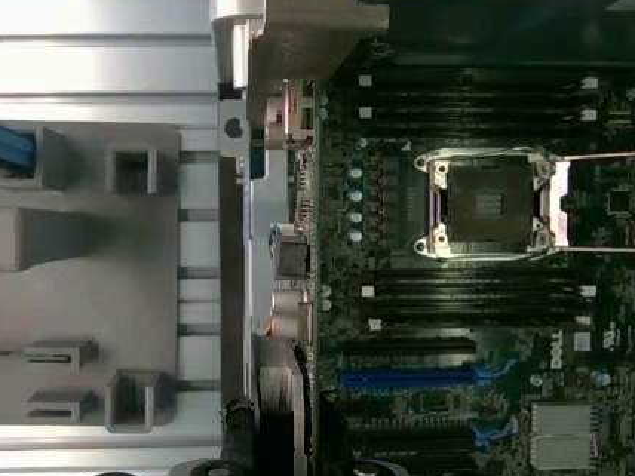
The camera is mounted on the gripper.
### whats closer to the camera the gpu located at (x=285, y=467) or the motherboard located at (x=494, y=332)
the gpu

### whats closer to the camera the silver metal bracket located at (x=282, y=15) or the spot at (x=116, y=355)
the silver metal bracket located at (x=282, y=15)

### whats closer to the camera the spot at (x=484, y=120) or the spot at (x=321, y=25)
the spot at (x=321, y=25)

### whats closer to the camera the spot at (x=343, y=31) or the spot at (x=215, y=150)
the spot at (x=343, y=31)

### Work out how far the spot at (x=137, y=240) is from the camera's viewpoint.
38.8 centimeters

